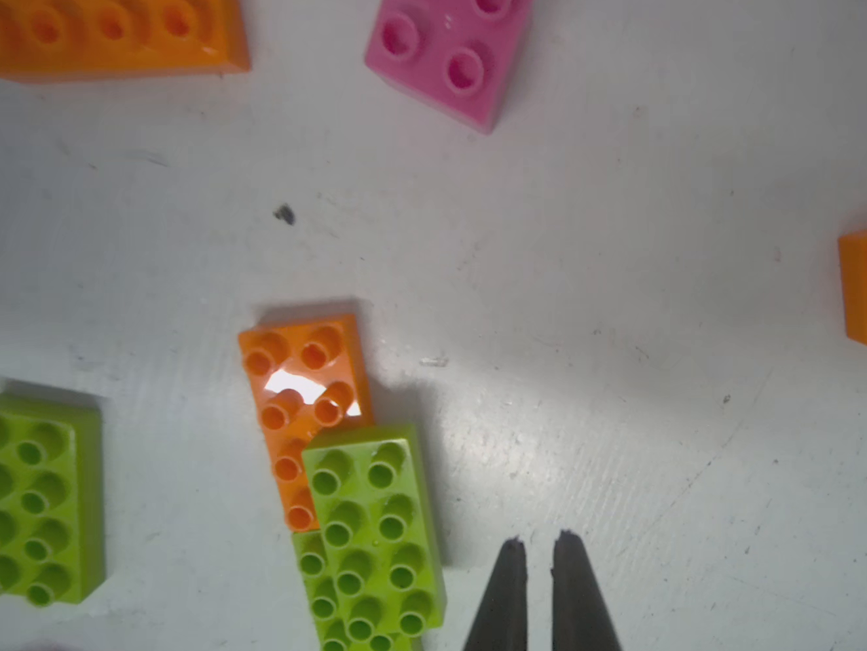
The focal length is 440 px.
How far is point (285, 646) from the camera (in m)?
0.165
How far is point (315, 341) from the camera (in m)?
0.130
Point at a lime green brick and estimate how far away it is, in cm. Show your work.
Location: (29, 444)
Edges: (27, 398), (34, 604)
Apparent size = sqrt((34 - 27)^2 + (604 - 398)^2) = 206 px
Physical size ≈ 6.4 cm
Distance from the camera = focal length * physical size / apparent size = 440 * 6.4 / 206 = 13.7 cm
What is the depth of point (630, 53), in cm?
12.5
